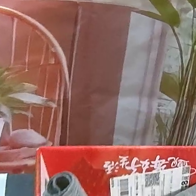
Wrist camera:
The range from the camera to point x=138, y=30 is 0.594 meters.
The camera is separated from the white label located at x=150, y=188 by 0.416 meters.
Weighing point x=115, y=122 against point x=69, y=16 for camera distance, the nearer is point x=69, y=16.
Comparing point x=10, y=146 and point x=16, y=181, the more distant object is point x=10, y=146.
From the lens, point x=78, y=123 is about 0.651 meters away.
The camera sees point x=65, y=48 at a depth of 0.590 meters.
